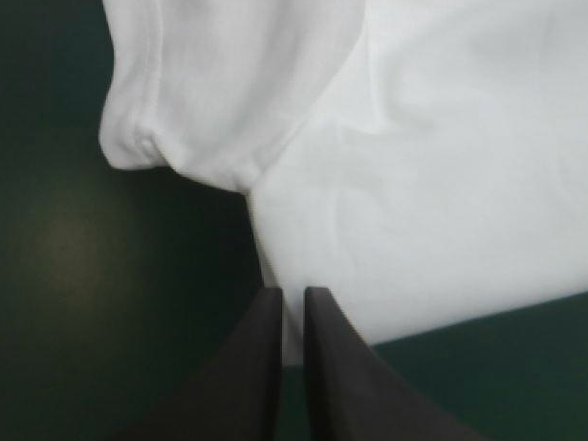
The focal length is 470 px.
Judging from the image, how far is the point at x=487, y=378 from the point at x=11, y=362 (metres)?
0.20 metres
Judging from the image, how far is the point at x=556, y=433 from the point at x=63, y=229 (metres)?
0.23 metres
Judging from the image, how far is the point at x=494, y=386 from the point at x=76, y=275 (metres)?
0.19 metres
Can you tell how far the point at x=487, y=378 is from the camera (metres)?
0.21 metres
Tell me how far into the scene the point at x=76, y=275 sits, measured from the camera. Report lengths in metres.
0.20 metres
